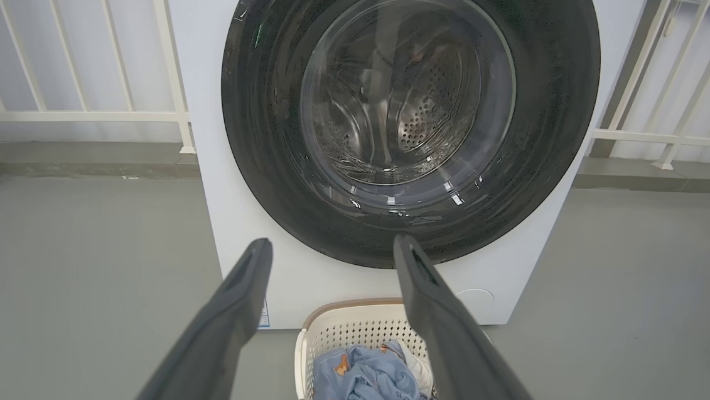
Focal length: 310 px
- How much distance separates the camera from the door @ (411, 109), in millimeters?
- 466 mm
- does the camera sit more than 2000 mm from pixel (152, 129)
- no
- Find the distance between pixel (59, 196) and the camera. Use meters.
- 1.020 m
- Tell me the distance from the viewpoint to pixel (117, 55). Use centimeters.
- 101.5 cm
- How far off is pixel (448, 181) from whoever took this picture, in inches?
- 19.7 in
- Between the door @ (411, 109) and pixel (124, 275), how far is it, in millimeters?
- 775 mm
